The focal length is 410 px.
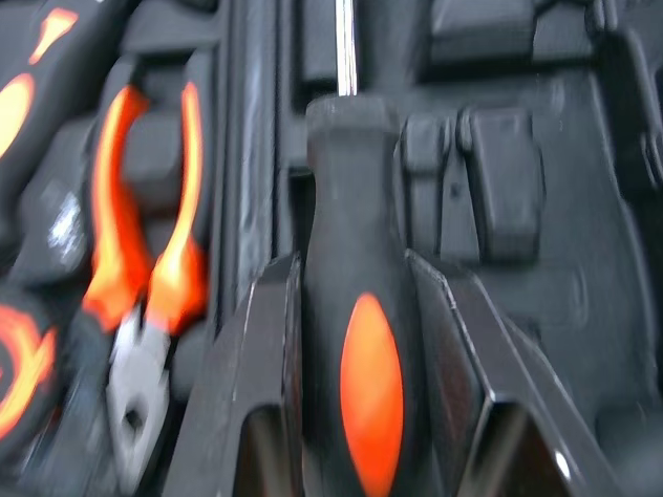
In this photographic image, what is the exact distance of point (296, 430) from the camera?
0.065 metres

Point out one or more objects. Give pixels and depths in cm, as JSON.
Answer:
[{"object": "black-and-orange screwdriver", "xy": [367, 386], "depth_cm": 7.0}]

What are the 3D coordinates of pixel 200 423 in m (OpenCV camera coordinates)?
(-0.018, 0.024, 0.055)

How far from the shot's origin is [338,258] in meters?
0.083

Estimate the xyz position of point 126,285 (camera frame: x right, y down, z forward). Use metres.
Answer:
(-0.059, 0.011, 0.118)

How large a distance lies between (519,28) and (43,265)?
0.526ft

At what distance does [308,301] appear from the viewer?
8.2 centimetres

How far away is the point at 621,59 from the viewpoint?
119 millimetres

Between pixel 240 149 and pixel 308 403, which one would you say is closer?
pixel 308 403

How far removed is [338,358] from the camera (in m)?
0.073

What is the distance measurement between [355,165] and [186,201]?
5.6 centimetres

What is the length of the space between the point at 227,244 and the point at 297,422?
0.202 feet

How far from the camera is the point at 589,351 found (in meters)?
0.117

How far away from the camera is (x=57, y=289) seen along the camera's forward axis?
0.125m

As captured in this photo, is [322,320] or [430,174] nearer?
[322,320]

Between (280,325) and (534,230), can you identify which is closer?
(280,325)

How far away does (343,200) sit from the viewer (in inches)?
3.48
